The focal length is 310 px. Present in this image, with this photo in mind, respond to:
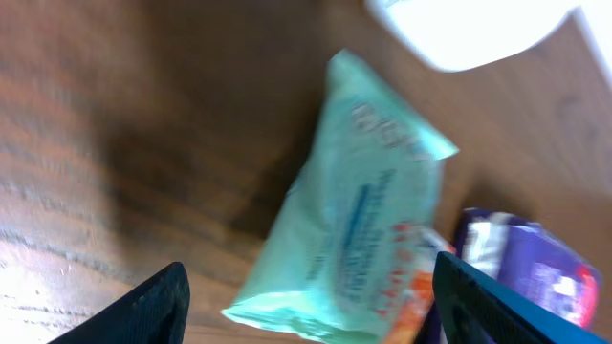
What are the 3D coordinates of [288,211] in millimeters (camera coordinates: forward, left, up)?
(131, 6, -17)

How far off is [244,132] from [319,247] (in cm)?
6.1

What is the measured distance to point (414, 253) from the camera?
0.491 feet

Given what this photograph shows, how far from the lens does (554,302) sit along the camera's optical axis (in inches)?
8.13

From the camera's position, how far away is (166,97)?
0.402 ft

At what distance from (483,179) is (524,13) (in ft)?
0.46

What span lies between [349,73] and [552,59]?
0.26 m

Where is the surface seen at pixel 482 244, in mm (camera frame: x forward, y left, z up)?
(211, -123, -50)

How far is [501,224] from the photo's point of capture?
0.690 ft

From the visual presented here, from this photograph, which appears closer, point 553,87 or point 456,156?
point 456,156

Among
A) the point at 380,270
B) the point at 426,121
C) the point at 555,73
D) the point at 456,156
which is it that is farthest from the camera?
the point at 555,73

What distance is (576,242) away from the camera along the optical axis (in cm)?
37.7

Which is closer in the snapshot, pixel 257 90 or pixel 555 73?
pixel 257 90

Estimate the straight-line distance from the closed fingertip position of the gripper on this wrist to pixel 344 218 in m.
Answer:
0.04

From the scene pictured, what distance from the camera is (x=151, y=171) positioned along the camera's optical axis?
123mm

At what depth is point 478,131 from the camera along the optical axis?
0.24 meters

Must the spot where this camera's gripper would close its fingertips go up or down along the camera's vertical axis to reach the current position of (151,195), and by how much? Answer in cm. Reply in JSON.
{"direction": "up", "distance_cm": 2.5}

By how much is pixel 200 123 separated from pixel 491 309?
0.383 feet

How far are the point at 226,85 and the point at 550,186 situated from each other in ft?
1.14

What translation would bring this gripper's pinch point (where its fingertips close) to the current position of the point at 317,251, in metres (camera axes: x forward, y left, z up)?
(0.025, -0.006, 0.004)

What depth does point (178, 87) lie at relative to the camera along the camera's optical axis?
12.5 centimetres

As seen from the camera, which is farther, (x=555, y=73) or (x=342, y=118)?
(x=555, y=73)

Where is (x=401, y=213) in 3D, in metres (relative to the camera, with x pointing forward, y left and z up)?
(0.147, -0.046, -0.020)

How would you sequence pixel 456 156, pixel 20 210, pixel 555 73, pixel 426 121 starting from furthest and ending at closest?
pixel 555 73 > pixel 456 156 > pixel 426 121 > pixel 20 210

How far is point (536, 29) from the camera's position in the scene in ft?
0.49

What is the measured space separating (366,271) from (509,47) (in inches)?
5.39

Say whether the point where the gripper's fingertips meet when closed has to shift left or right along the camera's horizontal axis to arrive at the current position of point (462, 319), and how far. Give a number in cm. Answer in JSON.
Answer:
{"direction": "right", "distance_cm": 4.3}
